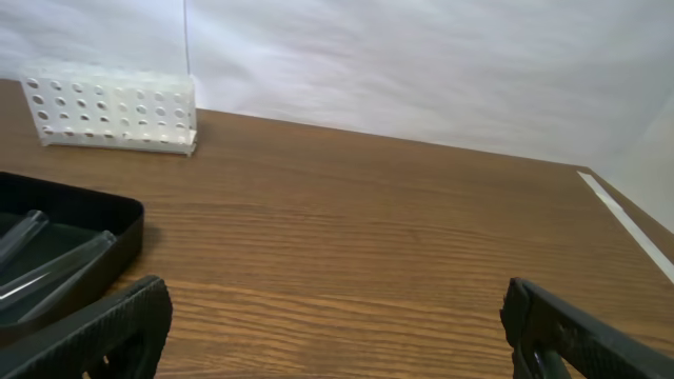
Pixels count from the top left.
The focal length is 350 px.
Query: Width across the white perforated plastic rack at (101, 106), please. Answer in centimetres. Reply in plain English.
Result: Side to side, the width of the white perforated plastic rack at (101, 106) is about 9.7 centimetres.
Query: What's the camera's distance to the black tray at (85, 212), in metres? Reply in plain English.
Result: The distance from the camera to the black tray at (85, 212) is 0.313 metres.
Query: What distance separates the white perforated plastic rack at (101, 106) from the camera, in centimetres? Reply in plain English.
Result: Along the camera's viewing axis, the white perforated plastic rack at (101, 106) is 40.9 centimetres out.
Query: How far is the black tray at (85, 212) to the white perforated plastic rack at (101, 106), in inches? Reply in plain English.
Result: Straight-line distance, the black tray at (85, 212) to the white perforated plastic rack at (101, 106): 6.4 inches.
